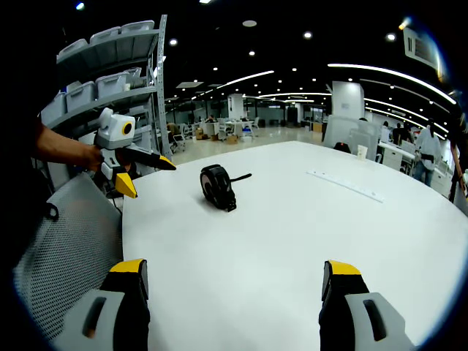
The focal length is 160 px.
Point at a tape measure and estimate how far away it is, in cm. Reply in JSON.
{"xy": [215, 179], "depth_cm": 32.1}
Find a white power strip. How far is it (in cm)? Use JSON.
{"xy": [368, 193], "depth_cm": 34.3}
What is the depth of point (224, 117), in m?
5.520
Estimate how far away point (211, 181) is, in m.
0.332
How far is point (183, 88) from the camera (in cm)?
502.1
